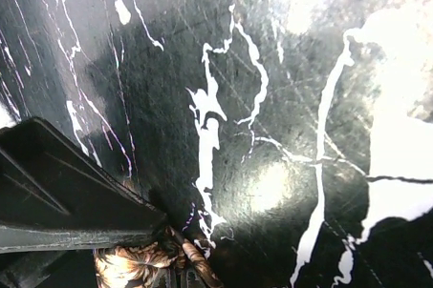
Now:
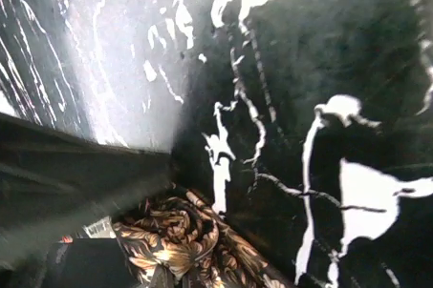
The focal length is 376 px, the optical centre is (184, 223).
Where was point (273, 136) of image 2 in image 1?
[279, 85]
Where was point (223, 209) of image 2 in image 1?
[209, 185]
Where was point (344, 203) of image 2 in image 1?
[372, 173]
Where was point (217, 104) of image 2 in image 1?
[206, 46]
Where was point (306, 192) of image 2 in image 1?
[319, 159]
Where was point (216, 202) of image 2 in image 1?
[201, 177]
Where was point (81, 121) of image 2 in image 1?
[49, 86]
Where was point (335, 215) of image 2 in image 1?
[358, 188]
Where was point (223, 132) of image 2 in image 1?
[212, 84]
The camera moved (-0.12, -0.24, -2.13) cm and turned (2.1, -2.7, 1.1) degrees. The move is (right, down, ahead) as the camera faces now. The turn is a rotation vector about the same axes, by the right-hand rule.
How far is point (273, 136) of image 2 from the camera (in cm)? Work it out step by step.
In image 1: (279, 85)
Lens distortion: small
Without the rotation = (279, 85) rotated by (-2.1, 2.7, -1.1) degrees = (294, 97)
Parallax in y = 97 − 136 = -39 px
Pixels from centre = 97 − 223 = -126 px
Depth = (focal length × move down − pixels from centre × move ahead) ÷ parallax = (376 × (-0.24) − (-126) × (-2.13)) ÷ (-39) = (-90.24 − 268.38) ÷ (-39) = -358.62 ÷ (-39) = 9.2 cm
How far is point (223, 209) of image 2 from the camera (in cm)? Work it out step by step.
In image 1: (209, 185)
Lens distortion: small
Without the rotation = (209, 185) rotated by (-2.1, 2.7, -1.1) degrees = (226, 198)
Parallax in y = 198 − 209 = -11 px
Pixels from centre = 198 − 223 = -25 px
Depth = (focal length × move down − pixels from centre × move ahead) ÷ parallax = (376 × (-0.24) − (-25) × (-2.13)) ÷ (-11) = (-90.24 − 53.25) ÷ (-11) = -143.49 ÷ (-11) = 13.0 cm
